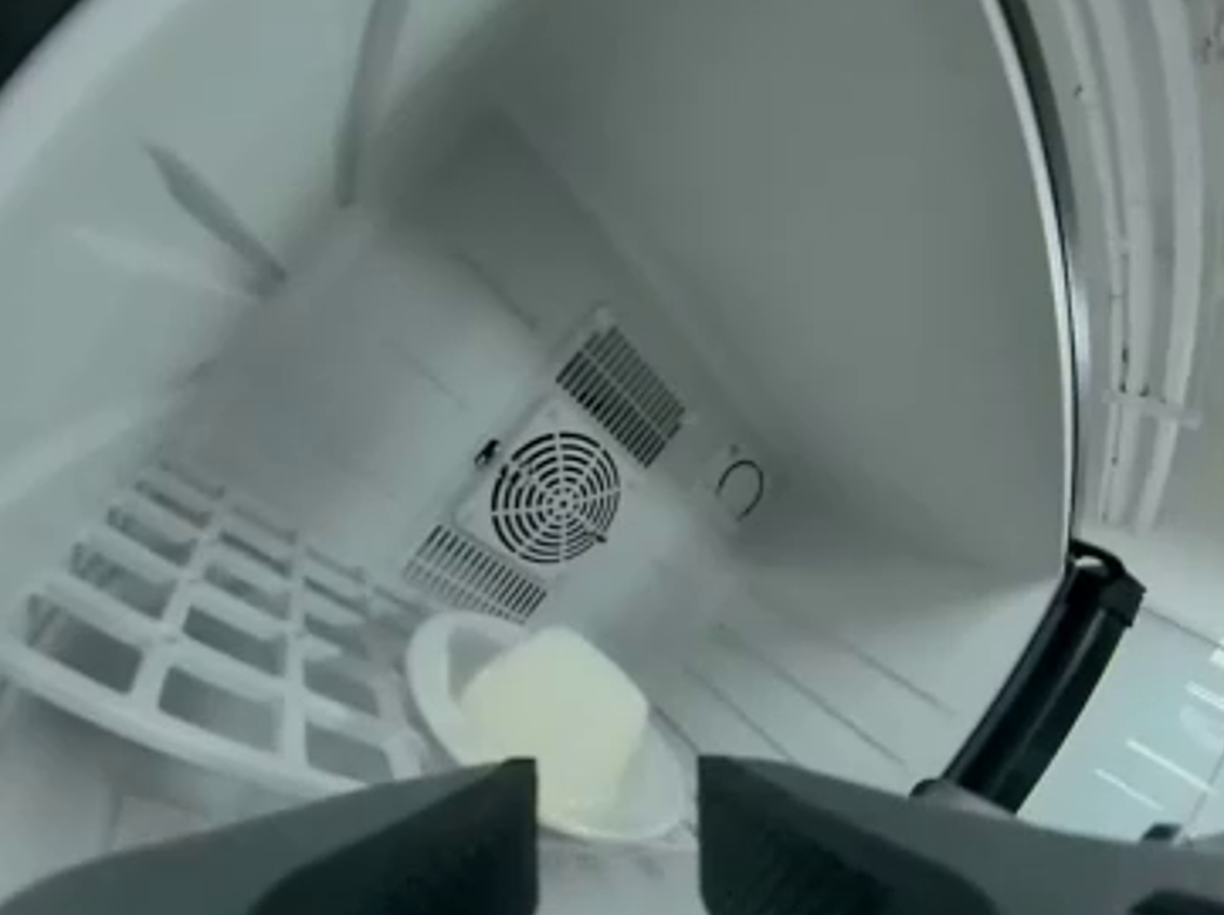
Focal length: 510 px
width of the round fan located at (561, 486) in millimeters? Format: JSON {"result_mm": 77}
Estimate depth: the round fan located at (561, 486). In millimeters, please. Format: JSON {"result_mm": 286}
